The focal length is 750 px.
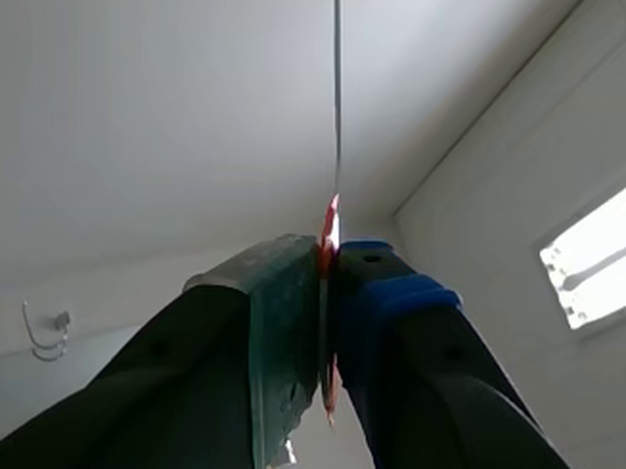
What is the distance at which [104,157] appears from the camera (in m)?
1.94

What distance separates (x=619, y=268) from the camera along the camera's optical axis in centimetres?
188.6

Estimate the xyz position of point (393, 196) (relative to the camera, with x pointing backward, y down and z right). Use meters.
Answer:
(-2.743, -0.140, 0.297)

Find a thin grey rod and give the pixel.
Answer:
(339,115)

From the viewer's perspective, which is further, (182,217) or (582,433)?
(182,217)

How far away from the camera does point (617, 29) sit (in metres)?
1.75

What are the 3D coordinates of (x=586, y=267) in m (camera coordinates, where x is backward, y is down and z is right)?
(-1.994, 0.089, 0.752)

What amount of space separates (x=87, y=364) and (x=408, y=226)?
1230 millimetres

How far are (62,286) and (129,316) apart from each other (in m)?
0.23

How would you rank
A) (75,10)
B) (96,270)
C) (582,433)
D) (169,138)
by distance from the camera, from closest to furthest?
1. (75,10)
2. (169,138)
3. (582,433)
4. (96,270)

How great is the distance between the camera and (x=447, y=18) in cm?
177.5

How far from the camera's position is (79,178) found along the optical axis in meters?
2.00

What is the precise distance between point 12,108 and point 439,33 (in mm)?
984

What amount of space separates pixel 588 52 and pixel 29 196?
147.9 centimetres

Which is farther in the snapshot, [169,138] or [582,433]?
[582,433]

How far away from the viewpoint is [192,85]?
1.76 m

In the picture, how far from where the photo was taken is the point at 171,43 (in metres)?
1.60

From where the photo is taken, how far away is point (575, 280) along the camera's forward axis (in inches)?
80.56
